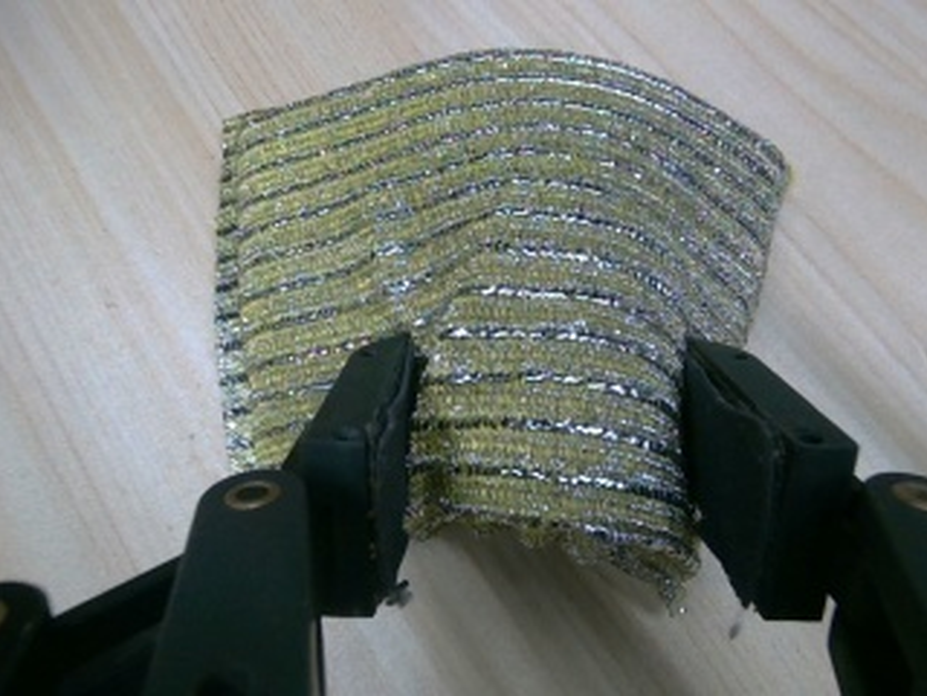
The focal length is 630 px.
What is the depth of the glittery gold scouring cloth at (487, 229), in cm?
10.3
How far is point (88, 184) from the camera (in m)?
0.14
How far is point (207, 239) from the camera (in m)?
0.14
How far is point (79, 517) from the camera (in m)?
0.12
